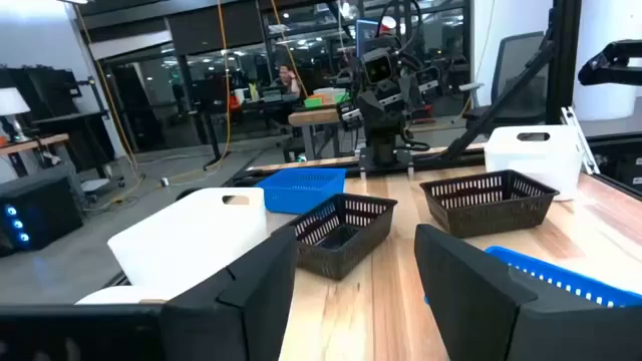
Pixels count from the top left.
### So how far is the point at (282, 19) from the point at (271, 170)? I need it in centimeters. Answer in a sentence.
From the point at (282, 19) to the point at (271, 170) it is 383.0 centimeters.

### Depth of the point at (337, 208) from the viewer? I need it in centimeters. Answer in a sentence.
From where the picture was taken, the point at (337, 208) is about 53.2 centimeters away.

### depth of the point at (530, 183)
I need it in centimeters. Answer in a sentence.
The point at (530, 183) has a depth from the camera of 47.7 centimeters.

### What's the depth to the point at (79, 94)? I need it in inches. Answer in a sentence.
Looking through the camera, the point at (79, 94) is about 139.5 inches away.

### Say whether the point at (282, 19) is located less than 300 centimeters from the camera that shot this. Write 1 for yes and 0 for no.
0

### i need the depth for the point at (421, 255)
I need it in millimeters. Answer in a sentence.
The point at (421, 255) sits 98 millimeters from the camera.

